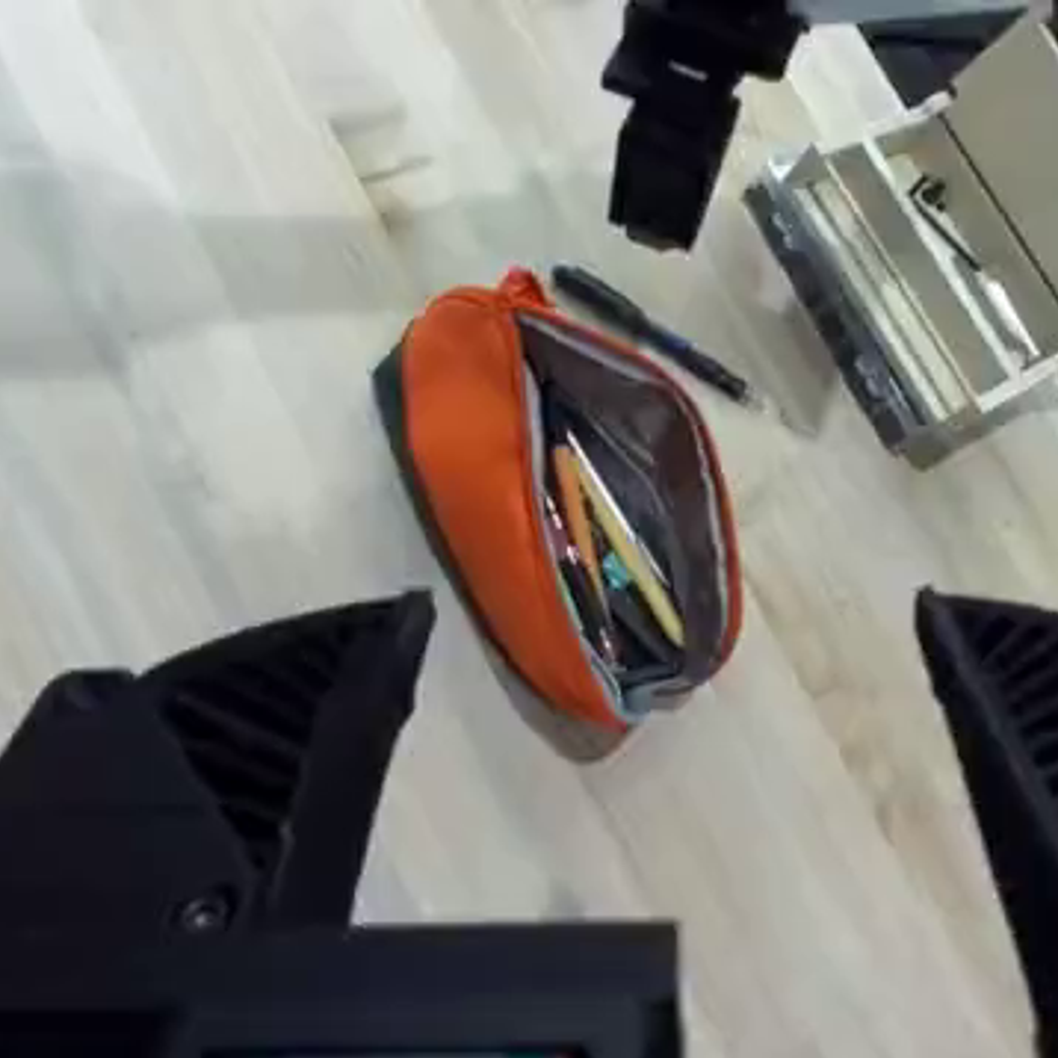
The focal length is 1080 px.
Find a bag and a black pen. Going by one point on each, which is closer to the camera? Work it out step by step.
Bag: at (548, 432), depth ≈ 52.8 cm
Black pen: at (574, 279), depth ≈ 60.3 cm
Comparison: 52.8 < 60.3
Answer: bag
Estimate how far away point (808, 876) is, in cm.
55.3
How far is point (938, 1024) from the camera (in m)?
0.56
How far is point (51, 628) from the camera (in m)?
0.46
